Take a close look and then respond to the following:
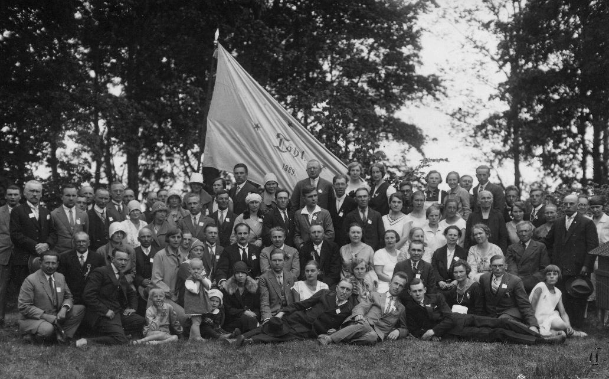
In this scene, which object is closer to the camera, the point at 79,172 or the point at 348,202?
the point at 348,202

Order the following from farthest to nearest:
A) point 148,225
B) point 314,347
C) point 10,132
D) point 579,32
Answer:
point 579,32
point 10,132
point 148,225
point 314,347

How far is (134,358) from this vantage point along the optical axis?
8.02 m

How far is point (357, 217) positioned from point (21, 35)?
10.6 m

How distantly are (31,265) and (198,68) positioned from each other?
11.0 m

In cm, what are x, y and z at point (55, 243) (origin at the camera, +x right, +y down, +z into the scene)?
(-354, 77, 1007)

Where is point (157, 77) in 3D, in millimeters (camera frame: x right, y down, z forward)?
(-4149, -3181, 20047)

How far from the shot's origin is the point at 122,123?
716 inches

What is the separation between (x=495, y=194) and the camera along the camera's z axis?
10.8 meters

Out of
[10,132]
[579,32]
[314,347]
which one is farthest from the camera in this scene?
[579,32]

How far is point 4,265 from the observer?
9.80 metres

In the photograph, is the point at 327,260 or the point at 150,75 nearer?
the point at 327,260

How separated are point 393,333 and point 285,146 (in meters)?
4.09

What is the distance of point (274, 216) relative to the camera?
10.2 metres

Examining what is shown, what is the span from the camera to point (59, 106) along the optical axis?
16.8 m

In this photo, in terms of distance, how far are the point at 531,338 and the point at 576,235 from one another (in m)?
1.94

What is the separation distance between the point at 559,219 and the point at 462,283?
6.04 feet

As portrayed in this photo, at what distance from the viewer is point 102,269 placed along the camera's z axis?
9.16m

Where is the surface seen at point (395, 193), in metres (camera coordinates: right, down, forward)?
(1.34, 0.06, 10.50)

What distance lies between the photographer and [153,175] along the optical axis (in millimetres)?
22469

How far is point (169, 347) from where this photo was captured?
849cm

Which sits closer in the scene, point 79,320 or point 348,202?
point 79,320

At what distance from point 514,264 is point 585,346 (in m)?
1.66
